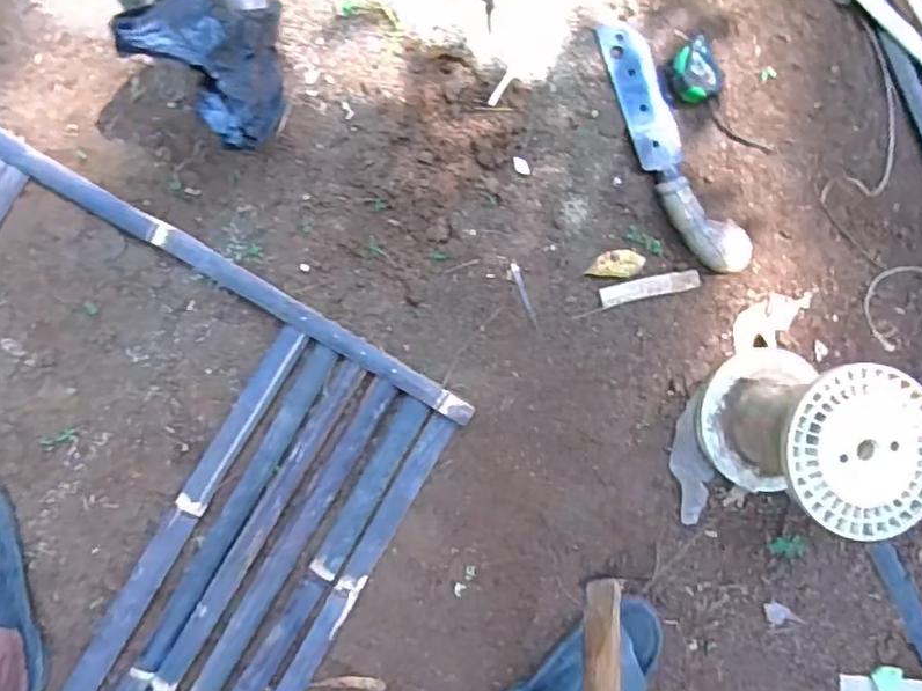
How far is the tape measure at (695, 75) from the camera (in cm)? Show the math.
Edges: (682, 45), (710, 102)
Actual span ≈ 8.8 cm
Span in pixels = sqrt((710 - 682)^2 + (102 - 45)^2) = 64 px
Focal length ≈ 680 px
Depth = focal length * actual span / span in pixels = 680 * 8.8 / 64 = 93.5 cm
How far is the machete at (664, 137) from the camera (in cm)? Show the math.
Edges: (601, 24), (733, 275)
Actual span ≈ 38.7 cm
Span in pixels = sqrt((733 - 601)^2 + (275 - 24)^2) = 284 px
Depth = focal length * actual span / span in pixels = 680 * 38.7 / 284 = 92.7 cm
